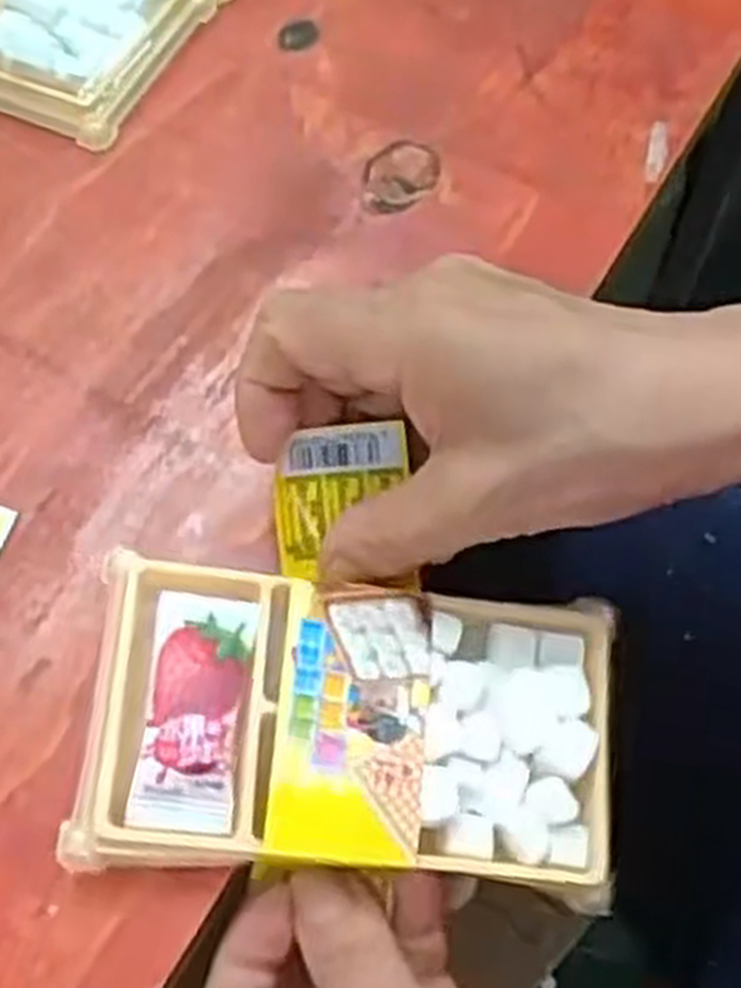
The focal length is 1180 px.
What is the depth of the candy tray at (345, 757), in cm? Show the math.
Endpoints: (90, 711), (611, 750)
Physical size: about 13.3 cm
Apparent size = sqrt((611 - 90)^2 + (750 - 711)^2) = 522 px
Distance from the camera = focal length * physical size / apparent size = 1180 * 13.3 / 522 = 30.1 cm
